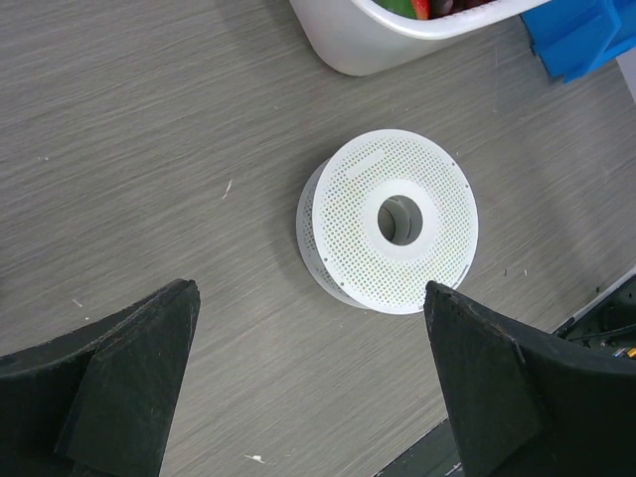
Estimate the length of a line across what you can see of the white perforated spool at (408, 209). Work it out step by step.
Actual size ≈ 20.7 cm
Edges: (312, 274), (463, 173)
Apparent size = √((463 − 312)² + (274 − 173)²) = 182 px
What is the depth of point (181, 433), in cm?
39.5
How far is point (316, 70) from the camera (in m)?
0.472
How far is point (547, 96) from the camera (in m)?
0.586
